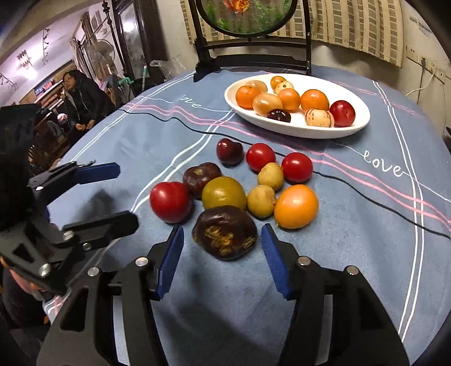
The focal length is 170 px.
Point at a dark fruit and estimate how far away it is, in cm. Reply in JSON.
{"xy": [229, 151], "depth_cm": 18.5}
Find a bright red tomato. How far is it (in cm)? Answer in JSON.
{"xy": [296, 164], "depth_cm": 15.3}
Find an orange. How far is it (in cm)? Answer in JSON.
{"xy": [296, 206], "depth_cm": 12.1}
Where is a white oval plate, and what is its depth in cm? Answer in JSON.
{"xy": [298, 129], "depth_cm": 17.5}
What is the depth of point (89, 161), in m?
0.282
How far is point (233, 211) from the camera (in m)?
0.117
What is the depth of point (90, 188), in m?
0.220
